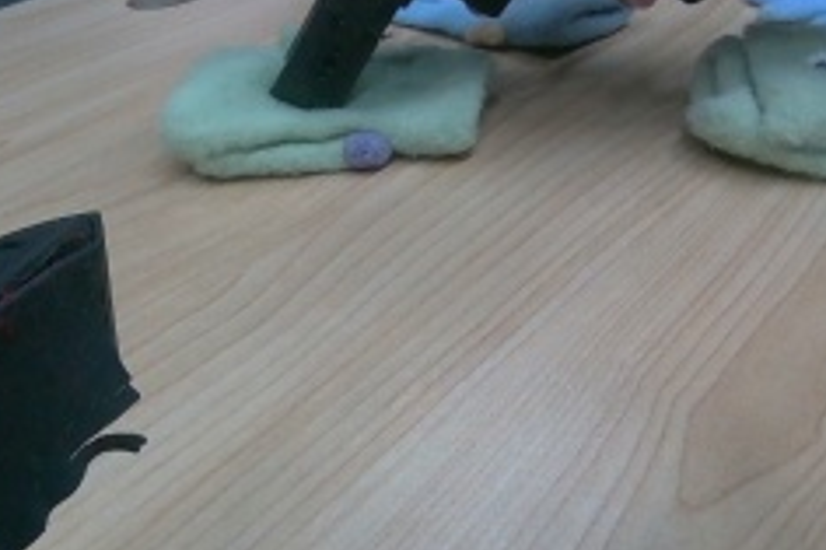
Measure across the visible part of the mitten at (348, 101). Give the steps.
True span ≈ 11.4 cm
Edge pixels: (161, 111), (489, 94)
Apparent span = √((489 - 161)² + (111 - 94)²) = 328 px
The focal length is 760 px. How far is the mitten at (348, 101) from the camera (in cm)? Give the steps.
Depth = focal length · true span / apparent span = 760 · 11.4 / 328 = 26.4 cm
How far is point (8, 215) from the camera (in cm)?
25.8
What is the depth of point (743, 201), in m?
0.22
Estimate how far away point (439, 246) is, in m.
0.22
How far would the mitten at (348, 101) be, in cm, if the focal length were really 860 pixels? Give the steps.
Depth = focal length · true span / apparent span = 860 · 11.4 / 328 = 29.9 cm
